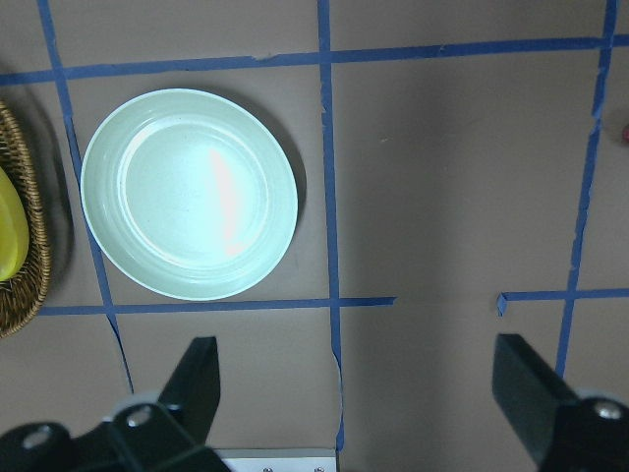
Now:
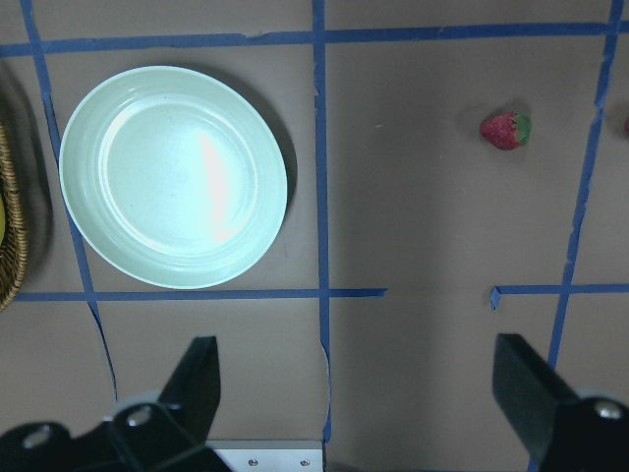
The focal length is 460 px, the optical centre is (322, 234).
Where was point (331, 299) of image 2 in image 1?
[342, 308]
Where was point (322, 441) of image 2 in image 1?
[335, 448]
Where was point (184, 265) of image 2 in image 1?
[199, 278]
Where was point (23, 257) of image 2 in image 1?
[46, 272]
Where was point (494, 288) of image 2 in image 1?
[501, 295]
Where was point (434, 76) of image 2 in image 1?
[436, 91]
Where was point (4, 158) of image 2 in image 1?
[29, 179]
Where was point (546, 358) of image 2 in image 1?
[555, 363]
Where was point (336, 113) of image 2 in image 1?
[343, 129]
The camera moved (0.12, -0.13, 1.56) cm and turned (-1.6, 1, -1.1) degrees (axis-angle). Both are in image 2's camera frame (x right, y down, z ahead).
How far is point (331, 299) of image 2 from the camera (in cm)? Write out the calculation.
Match in image 1: (342, 308)
Lens distortion: small
Without the rotation = (342, 308) rotated by (1.6, -1, 1.1) degrees = (333, 295)
Parallax in y = 295 - 299 = -4 px, too small to triangulate
Depth by eye ≈ 46.6 cm
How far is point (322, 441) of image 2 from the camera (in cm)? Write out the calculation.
Match in image 1: (335, 448)
Lens distortion: small
Without the rotation = (335, 448) rotated by (1.6, -1, 1.1) degrees = (323, 433)
Parallax in y = 433 - 441 = -8 px, too small to triangulate
Depth by eye ≈ 53.4 cm
